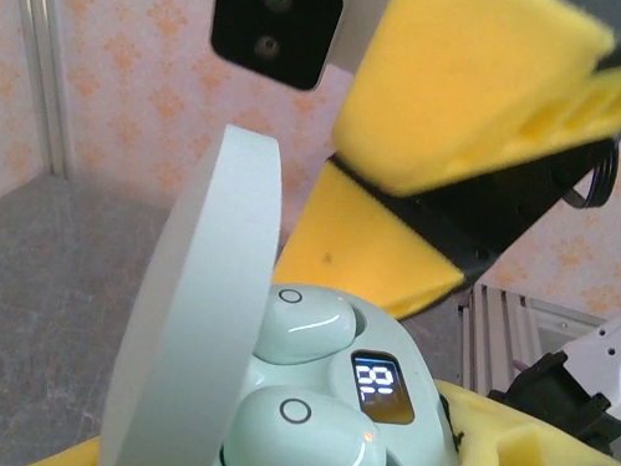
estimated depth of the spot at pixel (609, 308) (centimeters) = 73
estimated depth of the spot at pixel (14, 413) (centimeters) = 46
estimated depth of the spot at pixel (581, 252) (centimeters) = 70
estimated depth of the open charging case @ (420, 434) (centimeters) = 7
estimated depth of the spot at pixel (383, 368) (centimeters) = 8
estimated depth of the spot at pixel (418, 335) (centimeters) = 65
